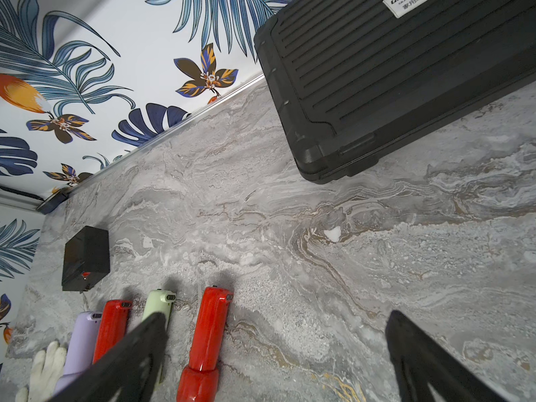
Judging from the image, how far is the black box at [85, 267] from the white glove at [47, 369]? 21.1 centimeters.
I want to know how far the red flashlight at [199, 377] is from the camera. 26.6 centimeters.
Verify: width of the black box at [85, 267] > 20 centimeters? No.
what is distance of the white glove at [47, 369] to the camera 44.0 centimeters.
